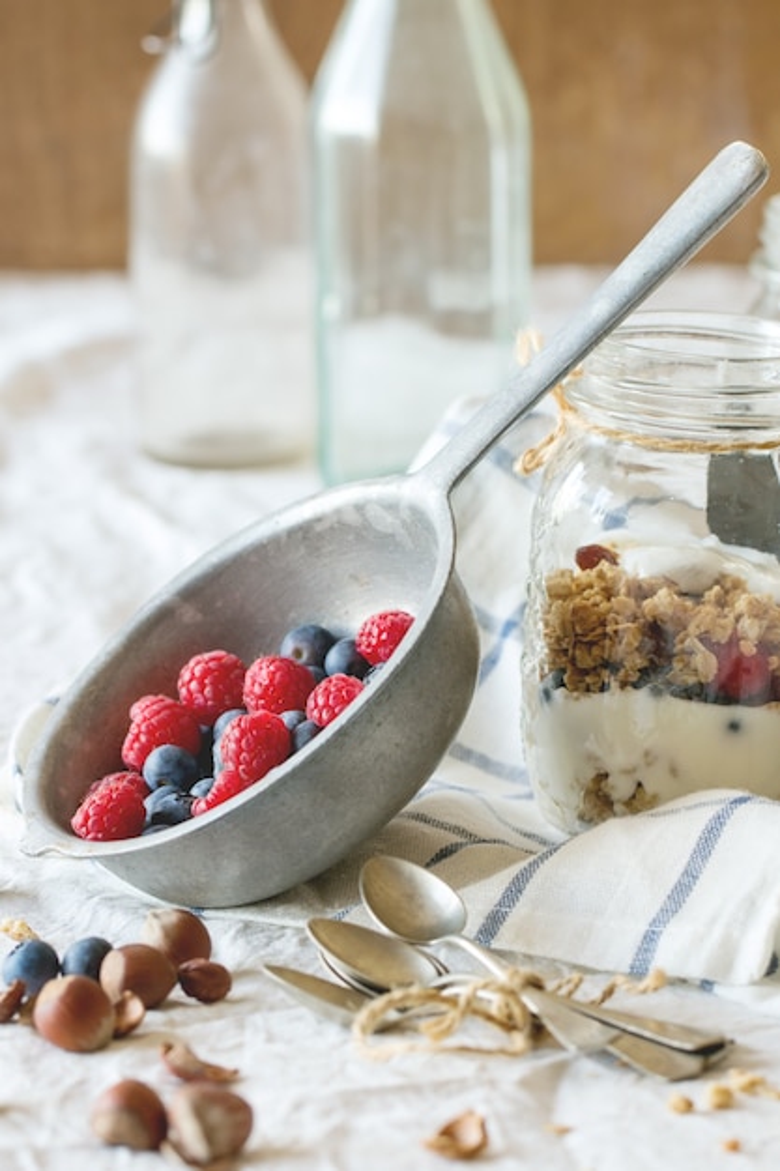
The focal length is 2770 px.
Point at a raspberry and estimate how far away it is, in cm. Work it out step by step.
Position in the image: (255, 745)
Endpoints: (214, 782), (283, 721)
Apparent size = sqrt((283 - 214)^2 + (782 - 721)^2) = 92 px
True size ≈ 2.7 cm
Distance from the camera = focal length * true size / apparent size = 2770 * 2.7 / 92 = 81.3 cm
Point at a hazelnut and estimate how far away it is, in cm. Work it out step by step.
Position in the image: (208, 1123)
Endpoints: (169, 1123), (251, 1123)
Apparent size = 251 - 169 = 82 px
True size ≈ 2.0 cm
Distance from the camera = focal length * true size / apparent size = 2770 * 2.0 / 82 = 67.6 cm
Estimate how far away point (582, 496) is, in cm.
86.4
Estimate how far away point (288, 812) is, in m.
0.780
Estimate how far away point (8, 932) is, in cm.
79.3
